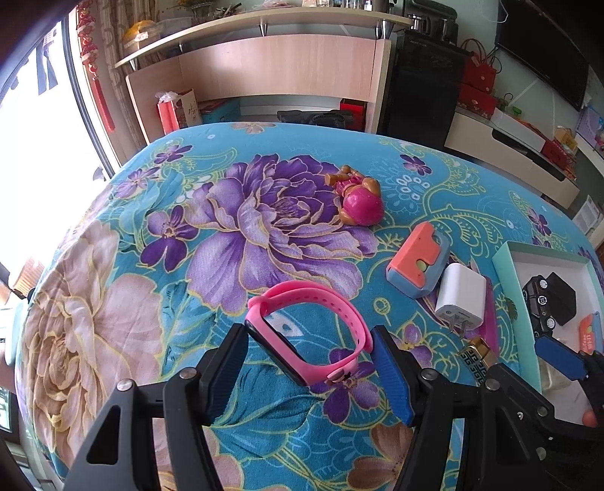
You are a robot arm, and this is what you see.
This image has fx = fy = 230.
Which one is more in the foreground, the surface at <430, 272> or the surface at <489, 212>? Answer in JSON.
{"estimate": "surface at <430, 272>"}

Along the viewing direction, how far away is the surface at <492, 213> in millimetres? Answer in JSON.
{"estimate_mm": 230}

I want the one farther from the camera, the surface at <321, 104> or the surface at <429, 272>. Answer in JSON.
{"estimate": "surface at <321, 104>"}

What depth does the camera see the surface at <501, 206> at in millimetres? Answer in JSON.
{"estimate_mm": 239}

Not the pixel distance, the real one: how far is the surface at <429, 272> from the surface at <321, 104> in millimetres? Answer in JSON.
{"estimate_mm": 1510}

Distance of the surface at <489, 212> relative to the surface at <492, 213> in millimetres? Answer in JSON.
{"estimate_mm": 6}

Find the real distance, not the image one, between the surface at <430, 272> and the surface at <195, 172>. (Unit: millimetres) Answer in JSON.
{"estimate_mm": 291}

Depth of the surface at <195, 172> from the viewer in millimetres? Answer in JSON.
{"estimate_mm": 261}

